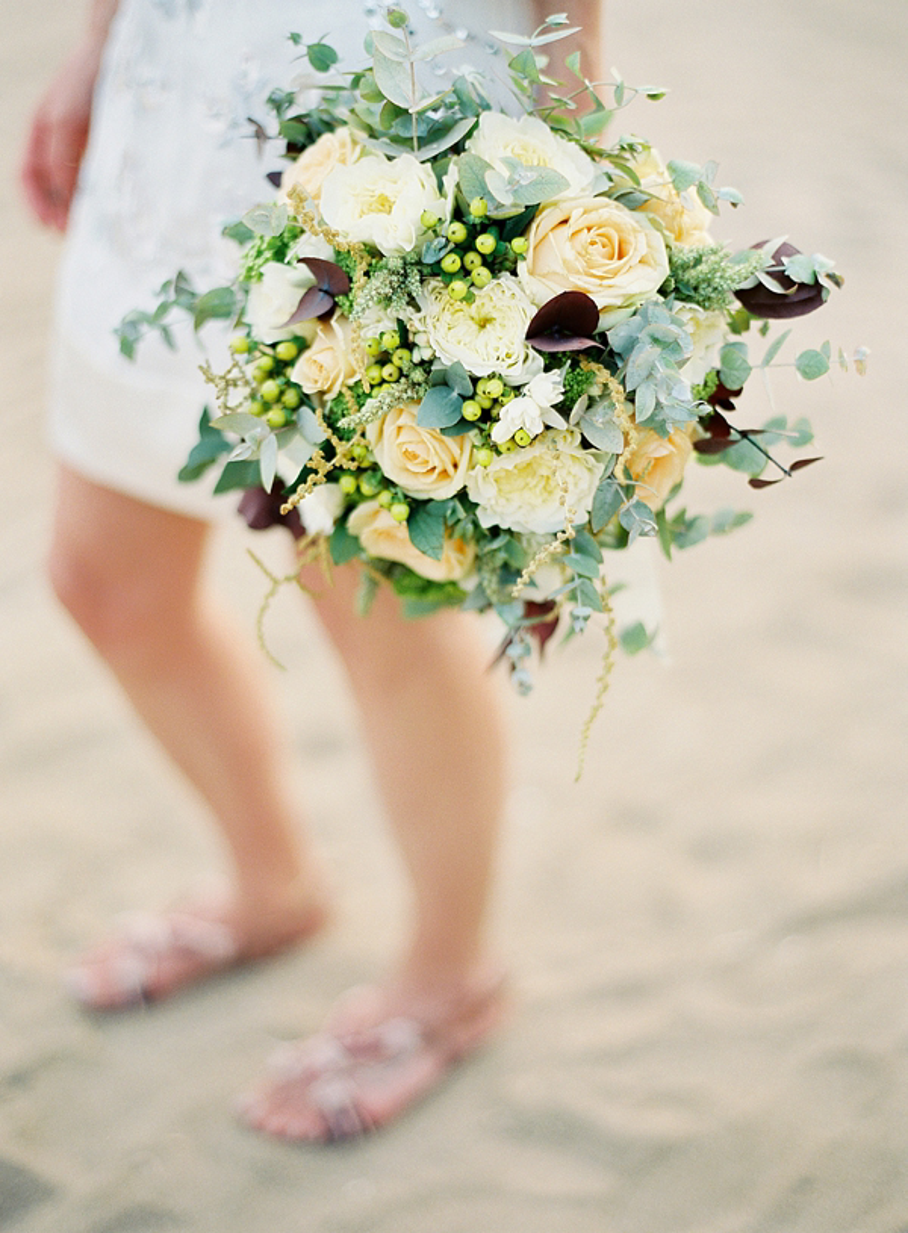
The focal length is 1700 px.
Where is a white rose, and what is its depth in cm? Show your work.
Pixel: (537, 484)
Endpoints: (477, 504), (601, 463)
Size in pixels = sqrt((601 - 477)^2 + (504 - 463)^2) = 131 px
Actual size: about 6.5 cm
Distance from the camera = focal length * actual size / size in pixels = 1700 * 6.5 / 131 = 84.4 cm
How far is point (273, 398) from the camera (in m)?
0.87
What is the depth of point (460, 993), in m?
1.20
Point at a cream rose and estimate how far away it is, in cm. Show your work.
Pixel: (593, 254)
Endpoints: (528, 245), (668, 265)
Size in pixels = sqrt((668 - 528)^2 + (265 - 245)^2) = 141 px
Actual size: about 6.8 cm
Distance from the camera = focal length * actual size / size in pixels = 1700 * 6.8 / 141 = 82.0 cm
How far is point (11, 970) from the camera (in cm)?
126.5
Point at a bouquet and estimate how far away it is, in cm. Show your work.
Pixel: (489, 336)
Endpoints: (259, 136), (743, 518)
Size in pixels = sqrt((743 - 259)^2 + (518 - 136)^2) = 617 px
Actual size: about 30.7 cm
Distance from the camera = focal length * actual size / size in pixels = 1700 * 30.7 / 617 = 84.6 cm
